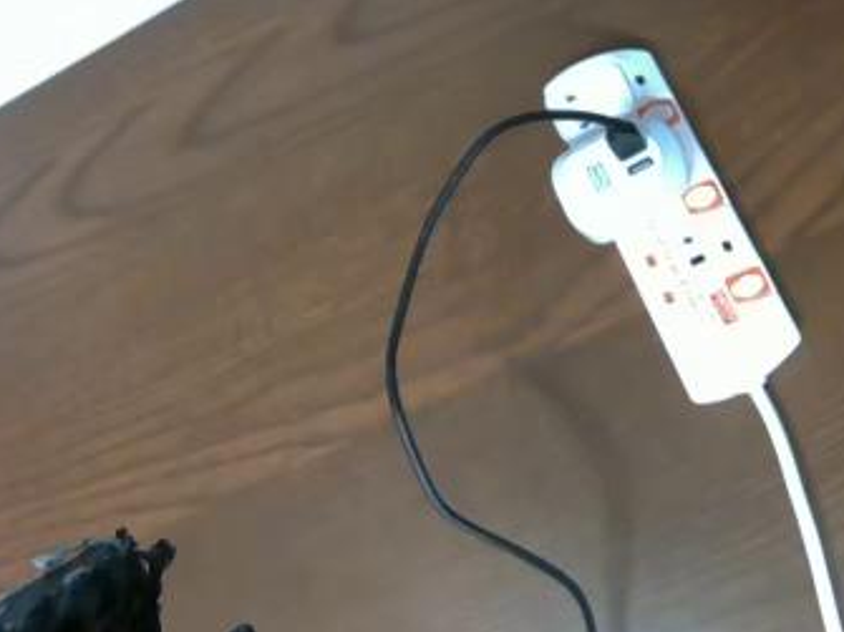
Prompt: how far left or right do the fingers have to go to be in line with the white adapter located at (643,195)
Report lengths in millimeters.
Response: right 56 millimeters

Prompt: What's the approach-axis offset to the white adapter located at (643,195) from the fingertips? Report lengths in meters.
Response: approx. 0.335 meters

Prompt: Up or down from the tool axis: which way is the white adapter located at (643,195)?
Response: down

